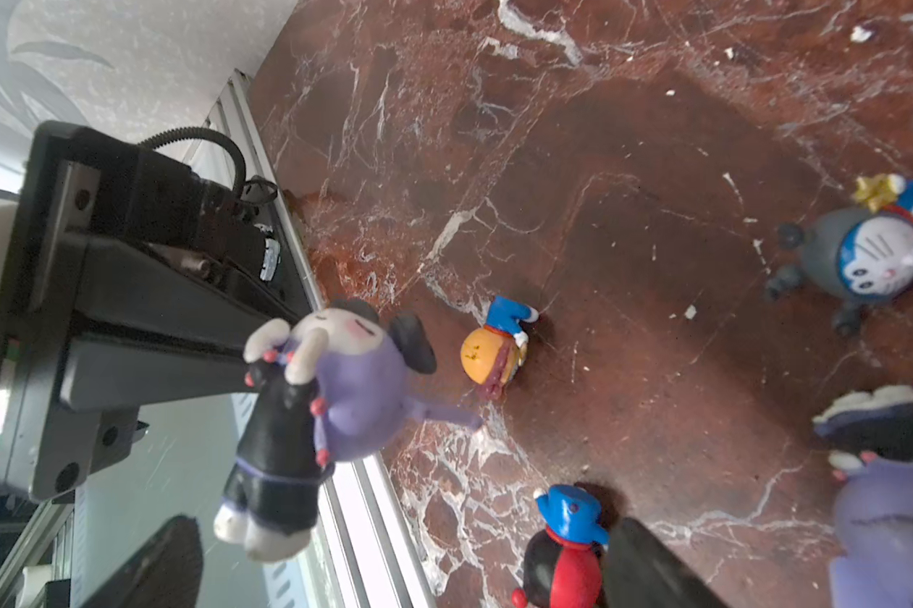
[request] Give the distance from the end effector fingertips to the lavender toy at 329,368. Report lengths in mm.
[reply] 33
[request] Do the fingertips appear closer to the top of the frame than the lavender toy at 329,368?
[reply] no
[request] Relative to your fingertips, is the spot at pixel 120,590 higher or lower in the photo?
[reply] lower
